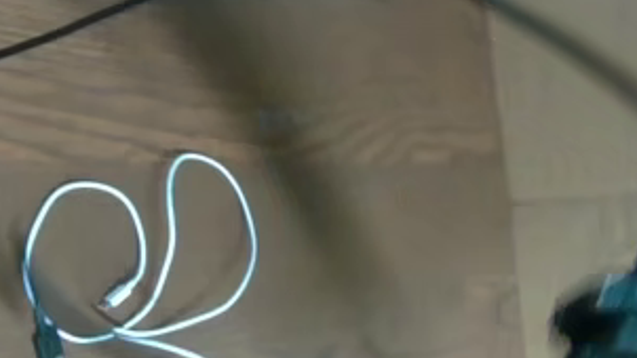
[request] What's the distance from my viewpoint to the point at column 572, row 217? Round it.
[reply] 98 cm
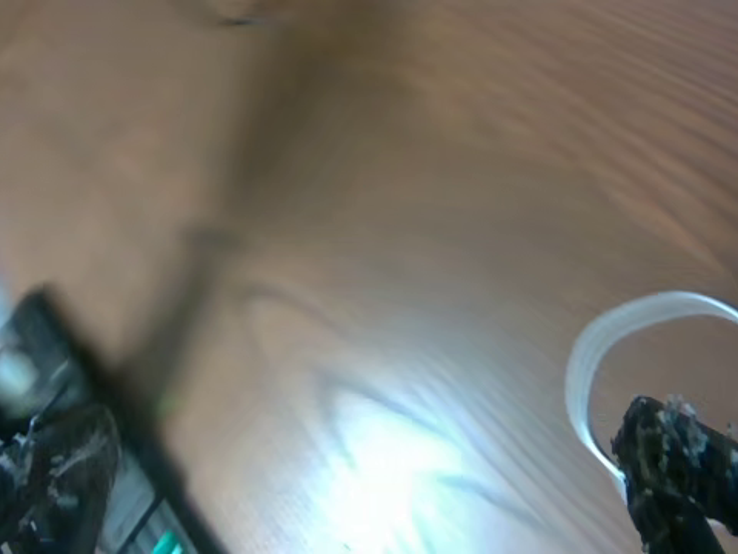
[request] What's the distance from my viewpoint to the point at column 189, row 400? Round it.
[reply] 44 cm
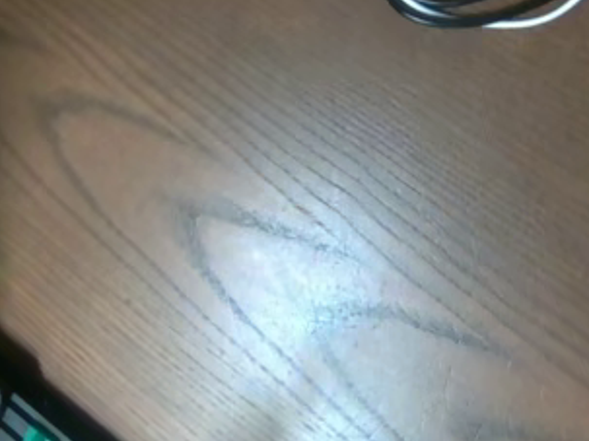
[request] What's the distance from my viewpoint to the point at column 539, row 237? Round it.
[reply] 29 cm
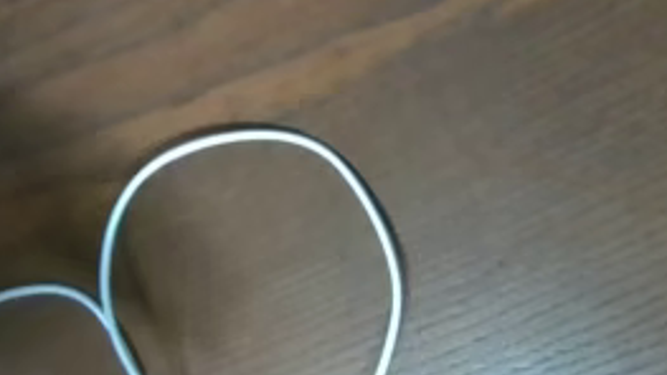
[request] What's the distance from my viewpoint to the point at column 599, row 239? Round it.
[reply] 28 cm
